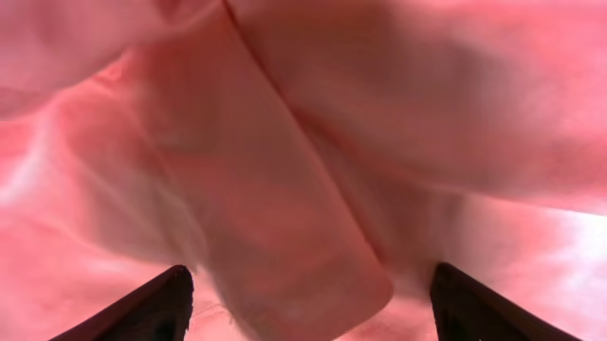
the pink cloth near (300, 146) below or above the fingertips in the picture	Above.
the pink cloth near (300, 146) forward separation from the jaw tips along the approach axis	13 mm.
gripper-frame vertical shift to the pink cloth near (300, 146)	39 mm up.
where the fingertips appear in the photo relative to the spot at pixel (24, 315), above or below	Above.
